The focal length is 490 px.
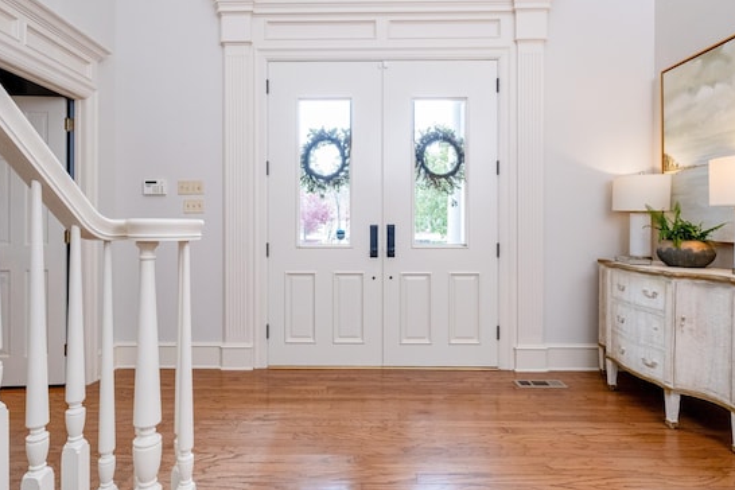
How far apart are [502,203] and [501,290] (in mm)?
645

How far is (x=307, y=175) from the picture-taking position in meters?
3.70

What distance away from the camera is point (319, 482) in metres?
2.09

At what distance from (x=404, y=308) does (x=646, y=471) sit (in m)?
1.89

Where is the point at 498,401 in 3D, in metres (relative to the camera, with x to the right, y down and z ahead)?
(0.81, 0.97, 3.00)

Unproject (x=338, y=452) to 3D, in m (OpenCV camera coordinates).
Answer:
(-0.14, 0.99, 2.34)

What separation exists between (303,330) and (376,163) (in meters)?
1.37

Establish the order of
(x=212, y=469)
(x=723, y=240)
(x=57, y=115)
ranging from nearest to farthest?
(x=212, y=469)
(x=723, y=240)
(x=57, y=115)

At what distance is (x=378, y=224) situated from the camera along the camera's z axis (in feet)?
12.0

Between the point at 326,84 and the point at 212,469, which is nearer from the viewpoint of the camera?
the point at 212,469

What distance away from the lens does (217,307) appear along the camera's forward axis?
375cm

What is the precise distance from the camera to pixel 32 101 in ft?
10.9

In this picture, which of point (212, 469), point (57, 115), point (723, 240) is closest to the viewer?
point (212, 469)

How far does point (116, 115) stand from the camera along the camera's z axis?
12.2 feet

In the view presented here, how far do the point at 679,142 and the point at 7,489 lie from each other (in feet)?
12.3

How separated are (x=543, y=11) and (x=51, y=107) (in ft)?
11.5

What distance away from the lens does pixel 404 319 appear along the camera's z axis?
3.69 metres

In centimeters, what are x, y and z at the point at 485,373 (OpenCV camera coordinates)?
(86, 94, 357)

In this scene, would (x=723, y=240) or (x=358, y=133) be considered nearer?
(x=723, y=240)

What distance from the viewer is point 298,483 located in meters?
2.08

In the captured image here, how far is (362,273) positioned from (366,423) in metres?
1.25

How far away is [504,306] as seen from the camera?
3.64m
